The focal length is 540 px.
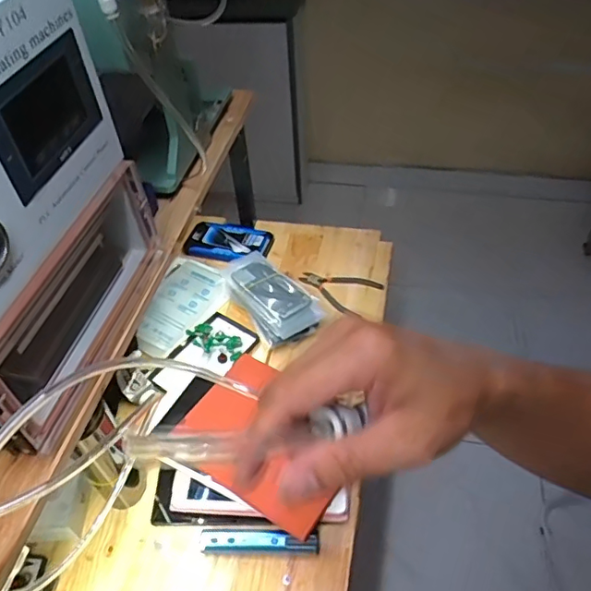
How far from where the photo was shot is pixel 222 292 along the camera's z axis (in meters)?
0.984

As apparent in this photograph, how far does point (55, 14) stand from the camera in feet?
1.376

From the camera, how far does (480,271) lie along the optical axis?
1.806 metres

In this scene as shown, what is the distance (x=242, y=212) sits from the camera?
111.1 centimetres

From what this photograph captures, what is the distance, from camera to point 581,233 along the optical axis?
1.687 meters

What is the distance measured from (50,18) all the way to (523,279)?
166.6cm

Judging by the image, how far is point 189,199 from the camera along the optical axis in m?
0.722

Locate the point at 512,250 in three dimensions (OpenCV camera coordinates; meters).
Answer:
(0.688, -0.142, 1.756)

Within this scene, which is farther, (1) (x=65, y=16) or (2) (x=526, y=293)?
(2) (x=526, y=293)

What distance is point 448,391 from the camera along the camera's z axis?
0.255 metres

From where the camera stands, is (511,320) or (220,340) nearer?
(220,340)

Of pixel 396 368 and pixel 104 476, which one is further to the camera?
pixel 104 476

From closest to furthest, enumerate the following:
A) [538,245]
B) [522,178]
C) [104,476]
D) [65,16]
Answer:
[65,16] < [104,476] < [538,245] < [522,178]

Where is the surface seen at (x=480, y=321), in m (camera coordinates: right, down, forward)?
(0.623, 0.090, 1.854)

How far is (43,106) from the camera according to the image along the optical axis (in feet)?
1.393

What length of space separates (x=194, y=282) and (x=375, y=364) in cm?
81.4

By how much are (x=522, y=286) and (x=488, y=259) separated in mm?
139

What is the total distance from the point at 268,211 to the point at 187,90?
1.332 metres

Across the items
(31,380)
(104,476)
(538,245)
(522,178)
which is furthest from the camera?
(522,178)

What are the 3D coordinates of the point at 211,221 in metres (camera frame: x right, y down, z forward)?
(-0.176, -0.155, 1.127)

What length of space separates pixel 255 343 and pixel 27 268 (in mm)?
517

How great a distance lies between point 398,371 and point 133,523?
62.7 centimetres

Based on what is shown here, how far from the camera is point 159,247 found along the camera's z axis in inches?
25.05
